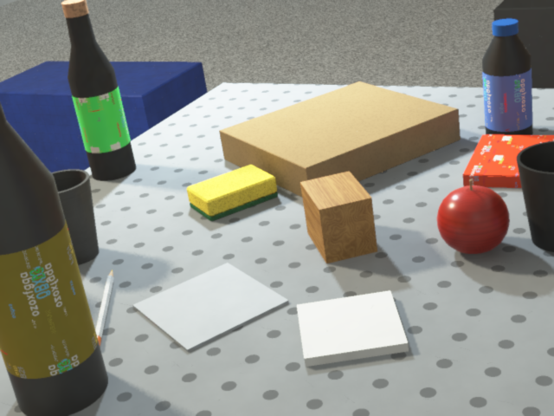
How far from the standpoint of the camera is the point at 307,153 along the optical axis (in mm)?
1041

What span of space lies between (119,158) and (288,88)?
0.366m

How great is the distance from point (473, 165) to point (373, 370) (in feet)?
1.233

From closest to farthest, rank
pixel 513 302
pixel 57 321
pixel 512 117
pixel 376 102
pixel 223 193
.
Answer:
pixel 57 321, pixel 513 302, pixel 223 193, pixel 512 117, pixel 376 102

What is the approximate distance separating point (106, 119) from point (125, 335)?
0.407m

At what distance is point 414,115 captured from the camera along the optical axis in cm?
110.5

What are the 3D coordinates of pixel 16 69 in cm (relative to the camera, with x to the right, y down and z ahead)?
(-133.1, -70.6, 455.2)

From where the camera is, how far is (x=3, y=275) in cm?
65.9

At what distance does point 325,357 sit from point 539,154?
1.002 feet

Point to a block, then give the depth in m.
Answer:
(339, 217), 0.865 m

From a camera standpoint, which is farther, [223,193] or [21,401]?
[223,193]

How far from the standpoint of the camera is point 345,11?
466.1 centimetres

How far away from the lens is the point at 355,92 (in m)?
1.223

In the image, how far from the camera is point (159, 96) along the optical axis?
2.817 m

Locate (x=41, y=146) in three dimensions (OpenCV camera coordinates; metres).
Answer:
(-0.808, -0.212, 3.047)

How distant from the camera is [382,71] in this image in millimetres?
3615

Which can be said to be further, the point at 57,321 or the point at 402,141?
the point at 402,141

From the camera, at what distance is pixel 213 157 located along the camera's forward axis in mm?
1194
